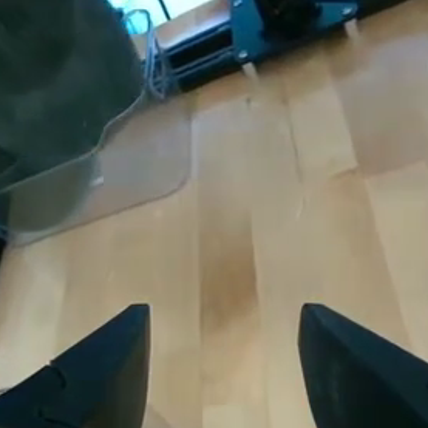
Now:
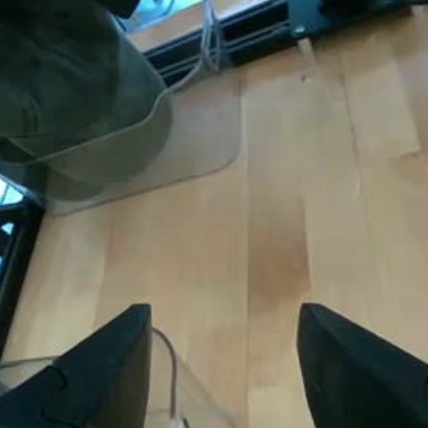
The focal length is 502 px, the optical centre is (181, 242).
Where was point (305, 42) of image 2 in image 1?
[249, 66]
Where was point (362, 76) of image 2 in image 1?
[303, 97]
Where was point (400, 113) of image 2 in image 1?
[339, 132]
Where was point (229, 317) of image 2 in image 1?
[183, 338]
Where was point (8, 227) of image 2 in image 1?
out of view
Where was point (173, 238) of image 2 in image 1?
[129, 263]
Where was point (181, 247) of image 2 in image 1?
[137, 272]
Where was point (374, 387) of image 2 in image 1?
on the gripper
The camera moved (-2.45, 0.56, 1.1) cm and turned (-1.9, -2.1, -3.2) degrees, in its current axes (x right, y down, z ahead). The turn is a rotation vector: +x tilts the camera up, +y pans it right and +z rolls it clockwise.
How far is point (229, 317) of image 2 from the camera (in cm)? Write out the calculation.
In image 1: (183, 338)
Lens distortion: small
Corrected for the turn = (183, 338) rotated by (1.9, 2.1, 3.2) degrees = (196, 321)
Parallax in x = 196 - 229 = -33 px
Pixels from centre = 196 - 181 = 15 px
Depth = (focal length · move right - pixels from centre · move ahead) / parallax = (502 · (-2.45) - 15 · 1.1) / (-33) = (-1229.9 - 16.5) / (-33) = -1246.4 / (-33) = 37.8 cm
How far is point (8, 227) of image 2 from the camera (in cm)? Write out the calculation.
In image 1: out of view, so can't triangulate
Depth by eye ≈ 56.6 cm
